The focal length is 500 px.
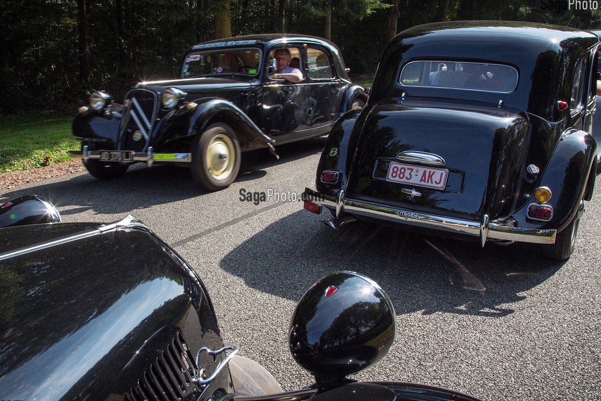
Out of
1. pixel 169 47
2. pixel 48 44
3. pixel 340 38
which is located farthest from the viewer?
pixel 340 38

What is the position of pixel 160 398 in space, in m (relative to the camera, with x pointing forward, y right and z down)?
(1.21, -0.34, 0.48)

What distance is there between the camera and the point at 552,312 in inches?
137

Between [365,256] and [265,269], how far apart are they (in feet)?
2.90

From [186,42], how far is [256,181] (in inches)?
661

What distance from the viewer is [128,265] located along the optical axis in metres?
1.45

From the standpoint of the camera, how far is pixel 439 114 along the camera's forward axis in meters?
4.18

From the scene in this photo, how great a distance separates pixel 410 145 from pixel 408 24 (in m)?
33.9

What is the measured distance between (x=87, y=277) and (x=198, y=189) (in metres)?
5.30

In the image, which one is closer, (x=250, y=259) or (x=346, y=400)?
(x=346, y=400)

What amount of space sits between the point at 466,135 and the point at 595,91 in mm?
2959

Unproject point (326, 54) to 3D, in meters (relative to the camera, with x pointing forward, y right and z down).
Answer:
(8.65, 0.44, -2.52)

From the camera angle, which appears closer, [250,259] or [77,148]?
[250,259]

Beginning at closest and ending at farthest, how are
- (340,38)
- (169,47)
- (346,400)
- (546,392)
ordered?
(346,400) < (546,392) < (169,47) < (340,38)

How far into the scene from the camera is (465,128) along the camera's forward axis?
4.01m

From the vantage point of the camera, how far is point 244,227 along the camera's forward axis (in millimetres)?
5136

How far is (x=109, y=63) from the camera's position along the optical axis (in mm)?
20220

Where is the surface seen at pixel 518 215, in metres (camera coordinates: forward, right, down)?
(3.85, 1.63, 0.11)

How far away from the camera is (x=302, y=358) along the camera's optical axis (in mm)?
1643

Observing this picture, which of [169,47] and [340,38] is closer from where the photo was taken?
[169,47]

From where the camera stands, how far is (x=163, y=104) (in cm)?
630

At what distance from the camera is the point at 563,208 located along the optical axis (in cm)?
383

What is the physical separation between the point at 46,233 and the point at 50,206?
31.4 inches
